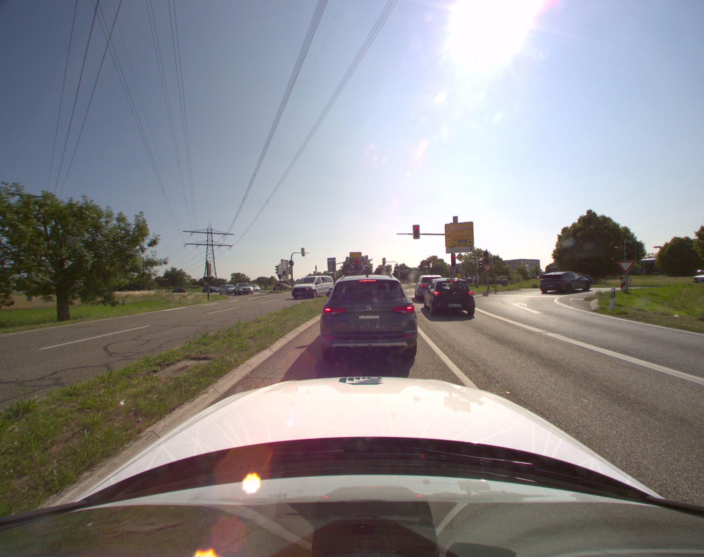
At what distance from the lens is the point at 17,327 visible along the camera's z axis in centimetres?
874

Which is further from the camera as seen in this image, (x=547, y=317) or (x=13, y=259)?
(x=13, y=259)

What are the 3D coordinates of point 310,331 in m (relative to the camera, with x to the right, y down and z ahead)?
(-1.34, 1.55, 7.62)

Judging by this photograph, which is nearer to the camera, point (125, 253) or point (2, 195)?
point (2, 195)

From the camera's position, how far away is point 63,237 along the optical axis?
10.7 m

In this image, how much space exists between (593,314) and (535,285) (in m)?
20.3

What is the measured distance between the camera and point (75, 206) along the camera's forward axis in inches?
442

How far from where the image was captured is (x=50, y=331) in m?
8.45

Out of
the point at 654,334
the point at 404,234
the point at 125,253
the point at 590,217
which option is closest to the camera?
the point at 654,334

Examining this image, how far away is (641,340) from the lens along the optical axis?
609 cm

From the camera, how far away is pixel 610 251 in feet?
114

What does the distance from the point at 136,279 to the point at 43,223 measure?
186 inches

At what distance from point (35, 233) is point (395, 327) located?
47.0 ft

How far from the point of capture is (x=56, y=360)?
5.22 m

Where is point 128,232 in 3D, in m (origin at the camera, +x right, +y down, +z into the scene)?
(-11.45, -2.20, 13.20)

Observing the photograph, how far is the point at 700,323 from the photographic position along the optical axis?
26.2 feet

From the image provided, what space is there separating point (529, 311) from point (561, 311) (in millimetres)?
1324

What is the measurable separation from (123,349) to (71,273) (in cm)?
914

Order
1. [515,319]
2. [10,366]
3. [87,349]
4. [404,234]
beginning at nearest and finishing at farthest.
[10,366], [87,349], [515,319], [404,234]

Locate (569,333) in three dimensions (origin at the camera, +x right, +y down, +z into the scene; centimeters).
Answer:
(548, 144, 680)

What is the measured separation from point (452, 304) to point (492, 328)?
247 cm

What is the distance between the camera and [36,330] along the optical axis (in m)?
8.66

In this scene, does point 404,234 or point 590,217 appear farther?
point 590,217
